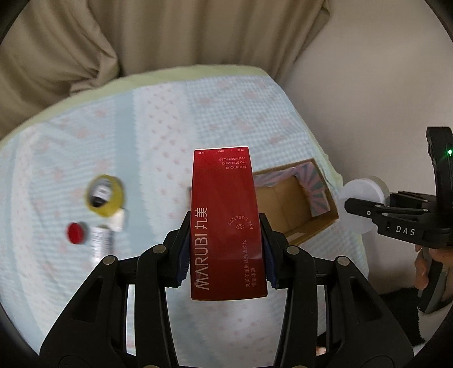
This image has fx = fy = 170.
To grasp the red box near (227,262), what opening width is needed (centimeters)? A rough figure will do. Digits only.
4
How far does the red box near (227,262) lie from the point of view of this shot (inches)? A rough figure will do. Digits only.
3
